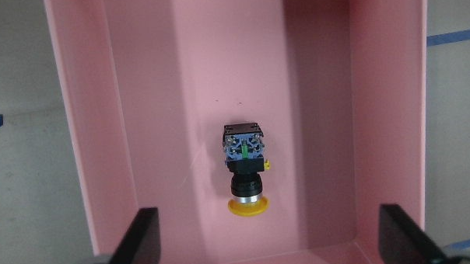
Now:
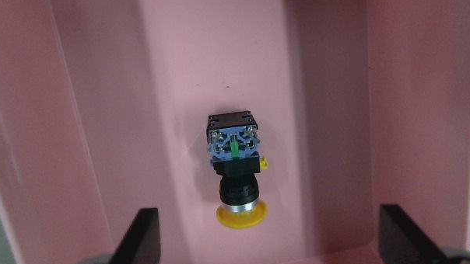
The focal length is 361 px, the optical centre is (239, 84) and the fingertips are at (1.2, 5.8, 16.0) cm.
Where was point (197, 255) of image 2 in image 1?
[209, 243]
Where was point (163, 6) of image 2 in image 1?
[193, 40]
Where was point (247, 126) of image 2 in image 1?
[254, 133]
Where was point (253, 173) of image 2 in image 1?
[258, 172]
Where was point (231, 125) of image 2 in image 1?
[242, 132]
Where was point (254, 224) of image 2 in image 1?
[258, 212]
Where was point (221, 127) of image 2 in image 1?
[234, 133]
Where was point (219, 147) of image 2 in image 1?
[233, 149]
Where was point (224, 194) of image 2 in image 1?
[235, 188]
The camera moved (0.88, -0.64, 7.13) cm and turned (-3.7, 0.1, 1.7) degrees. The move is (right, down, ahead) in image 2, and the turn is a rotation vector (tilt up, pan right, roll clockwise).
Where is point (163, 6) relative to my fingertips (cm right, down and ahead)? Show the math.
Same point in image 1: (193, 40)
Lens distortion: small
Without the rotation = (193, 40) rotated by (3.7, -0.1, -1.7) degrees = (190, 18)
Shift in x = 190 - 163 = 27 px
Pixels from centre = 190 - 239 = -49 px
Depth = (focal length × move right - pixels from centre × move ahead) / shift = (361 × 0.88 - (-49) × 7.13) / 27 = (317.68 - (-349.37)) / 27 = 667.05 / 27 = 24.7 cm
Right of the camera = (x - centre x) × depth / focal length = (163 - 239) × 24.7 / 361 = -5.2 cm
Down from the camera = (y - centre y) × depth / focal length = (6 - 84) × 24.7 / 361 = -5.3 cm
Offset = (right, down, depth) - fingertips = (-5.2, -5.3, 24.7) - (1.2, 5.8, 16.0) = (-6.4, -11.1, 8.7) cm
Between the fingers? no
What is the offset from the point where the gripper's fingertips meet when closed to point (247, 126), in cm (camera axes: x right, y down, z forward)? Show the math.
Same point in image 1: (254, 133)
Lens distortion: small
Without the rotation = (254, 133) rotated by (3.7, -0.1, -1.7) degrees = (254, 109)
Shift in y = 109 - 126 = -17 px
Pixels from centre = 109 - 84 = 25 px
Depth = (focal length × move down - pixels from centre × move ahead) / shift = (361 × (-0.64) - 25 × 7.13) / (-17) = (-231.04 - 178.25) / (-17) = -409.29 / (-17) = 24.1 cm
Right of the camera = (x - centre x) × depth / focal length = (247 - 239) × 24.1 / 361 = 0.5 cm
Down from the camera = (y - centre y) × depth / focal length = (126 - 84) × 24.1 / 361 = 2.8 cm
Offset = (right, down, depth) - fingertips = (0.5, 2.8, 24.1) - (1.2, 5.8, 16.0) = (-0.7, -3.0, 8.1) cm
Between the fingers? no
